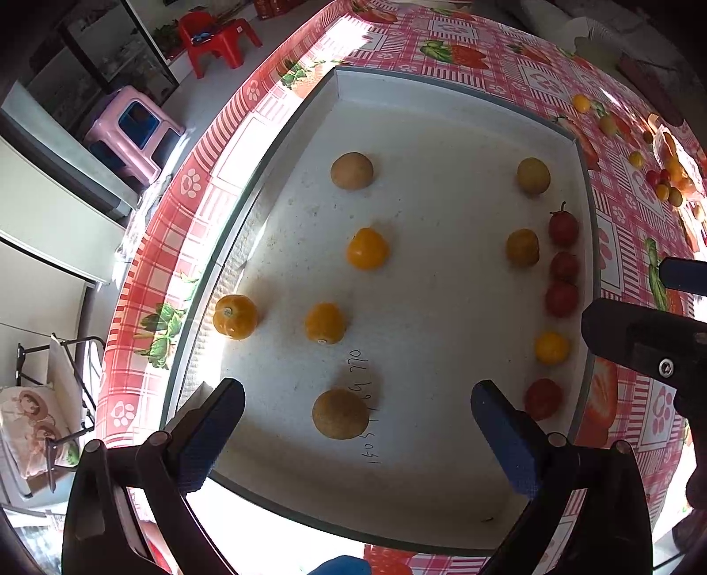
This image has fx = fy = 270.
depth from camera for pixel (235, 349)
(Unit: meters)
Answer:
0.146 m.
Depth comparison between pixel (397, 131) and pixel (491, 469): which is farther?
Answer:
Pixel (397, 131).
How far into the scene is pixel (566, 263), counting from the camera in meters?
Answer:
0.128 m.
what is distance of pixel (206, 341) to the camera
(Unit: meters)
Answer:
0.137 m.
